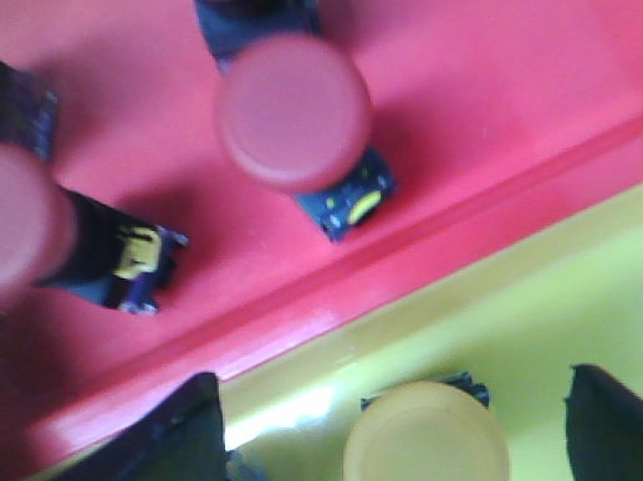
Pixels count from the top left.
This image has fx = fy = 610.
How should I move — left/right, up/down — so the gripper aims at the glossy red plastic tray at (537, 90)? Reply in plain English. Answer: Move 5 centimetres right and 5 centimetres up.
The glossy red plastic tray — how far ahead of the fingertips along the approach axis? Reply in plain English. Answer: Close to 14 centimetres.
